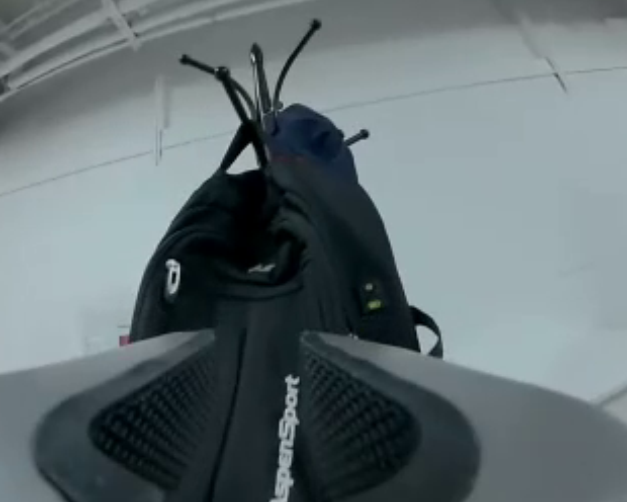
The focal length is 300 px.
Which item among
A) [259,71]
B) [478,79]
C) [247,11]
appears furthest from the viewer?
[478,79]

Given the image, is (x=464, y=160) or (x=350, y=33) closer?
(x=464, y=160)

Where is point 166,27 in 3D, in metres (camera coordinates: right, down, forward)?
(-0.826, -1.283, 1.337)

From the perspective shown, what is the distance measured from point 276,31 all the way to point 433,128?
4.067 ft

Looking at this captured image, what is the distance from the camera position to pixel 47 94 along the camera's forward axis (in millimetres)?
1780

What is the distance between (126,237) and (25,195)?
1.074m

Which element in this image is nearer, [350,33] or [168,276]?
[168,276]

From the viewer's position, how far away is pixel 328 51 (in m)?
1.674

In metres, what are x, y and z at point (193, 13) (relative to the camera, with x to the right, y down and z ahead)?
(-0.638, -1.305, 1.282)

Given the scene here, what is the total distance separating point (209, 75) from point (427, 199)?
1535 mm

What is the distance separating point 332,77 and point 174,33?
133.4cm

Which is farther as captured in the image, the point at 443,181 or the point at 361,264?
the point at 443,181

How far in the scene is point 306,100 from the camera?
162.0cm

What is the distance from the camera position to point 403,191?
149.2 centimetres

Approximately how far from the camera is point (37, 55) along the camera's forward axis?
1195 mm

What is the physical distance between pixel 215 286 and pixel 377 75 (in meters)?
1.755

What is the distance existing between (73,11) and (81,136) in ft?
3.126

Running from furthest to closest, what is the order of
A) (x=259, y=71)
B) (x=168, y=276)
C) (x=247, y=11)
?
1. (x=247, y=11)
2. (x=259, y=71)
3. (x=168, y=276)

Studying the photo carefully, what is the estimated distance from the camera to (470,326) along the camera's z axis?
136.9 centimetres

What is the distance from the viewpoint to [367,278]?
0.315 metres

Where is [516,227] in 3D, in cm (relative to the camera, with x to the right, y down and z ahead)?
(100.8, -8.3, 141.9)

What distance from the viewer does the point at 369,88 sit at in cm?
160.8

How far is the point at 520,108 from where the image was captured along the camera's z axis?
4.974 feet
